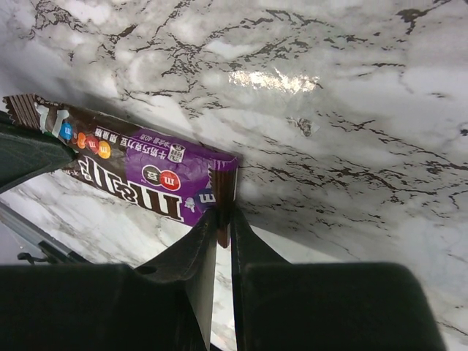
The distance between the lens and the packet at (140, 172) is 141 mm.
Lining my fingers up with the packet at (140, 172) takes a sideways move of 41 mm to the left.
